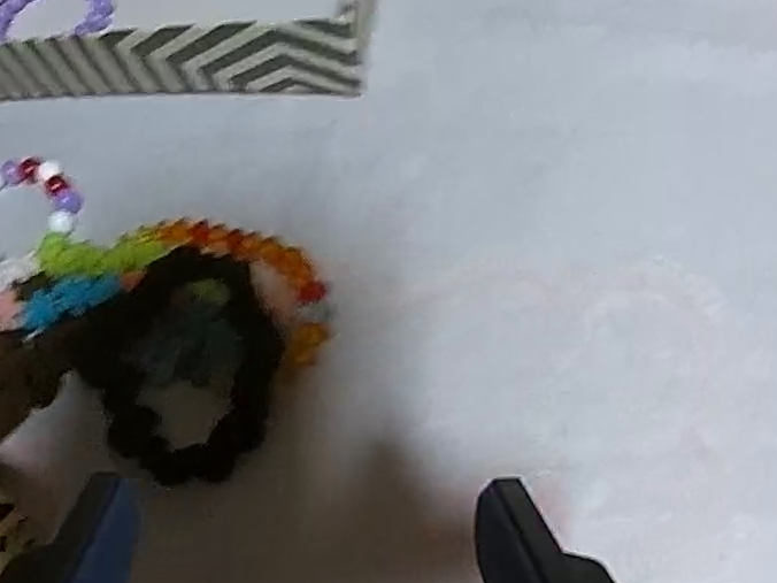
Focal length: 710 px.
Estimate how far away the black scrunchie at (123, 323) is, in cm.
20.4
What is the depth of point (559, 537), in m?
0.17
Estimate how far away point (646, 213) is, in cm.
20.0
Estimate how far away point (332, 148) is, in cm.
23.4
